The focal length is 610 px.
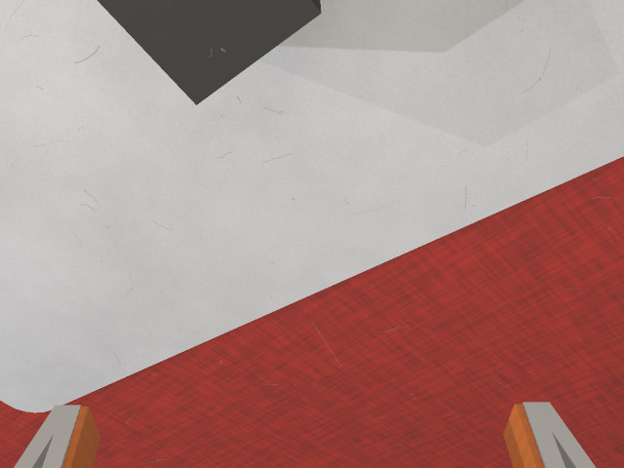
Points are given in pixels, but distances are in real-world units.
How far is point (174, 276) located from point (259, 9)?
0.406ft

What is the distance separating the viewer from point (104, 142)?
0.188 metres

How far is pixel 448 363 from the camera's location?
26.5cm

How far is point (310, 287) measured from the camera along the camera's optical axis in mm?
231

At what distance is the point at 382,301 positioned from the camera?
240mm

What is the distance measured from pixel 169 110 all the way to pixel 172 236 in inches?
1.97

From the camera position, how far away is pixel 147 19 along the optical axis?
0.128m

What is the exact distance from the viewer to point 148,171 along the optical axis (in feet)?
0.641

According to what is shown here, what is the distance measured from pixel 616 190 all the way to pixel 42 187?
7.49 inches

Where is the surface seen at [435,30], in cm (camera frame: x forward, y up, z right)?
(16.8, 5.5, 3.3)

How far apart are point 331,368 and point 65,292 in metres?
0.115

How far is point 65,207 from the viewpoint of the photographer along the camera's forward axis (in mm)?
204

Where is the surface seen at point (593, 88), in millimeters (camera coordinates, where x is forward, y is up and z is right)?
(180, 42, 81)

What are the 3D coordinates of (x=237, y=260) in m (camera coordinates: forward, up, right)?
(0.221, -0.010, -0.027)

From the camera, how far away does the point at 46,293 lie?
231mm

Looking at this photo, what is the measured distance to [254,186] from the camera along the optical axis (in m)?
0.200
